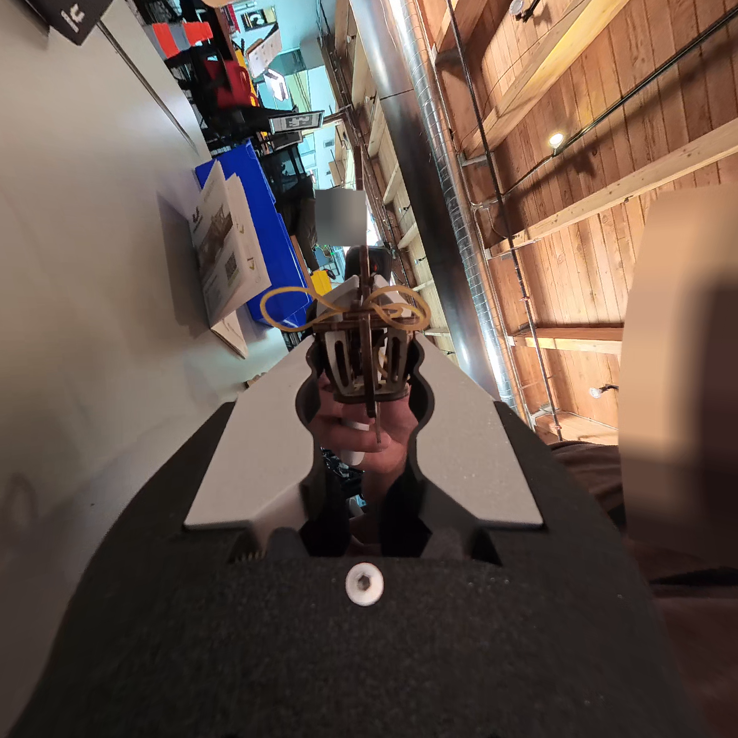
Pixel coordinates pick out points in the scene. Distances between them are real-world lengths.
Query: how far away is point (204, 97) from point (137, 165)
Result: about 2.81 meters
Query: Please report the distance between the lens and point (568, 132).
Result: about 2.89 meters
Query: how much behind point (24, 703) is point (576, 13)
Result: about 2.03 meters
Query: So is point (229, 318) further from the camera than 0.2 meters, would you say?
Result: yes
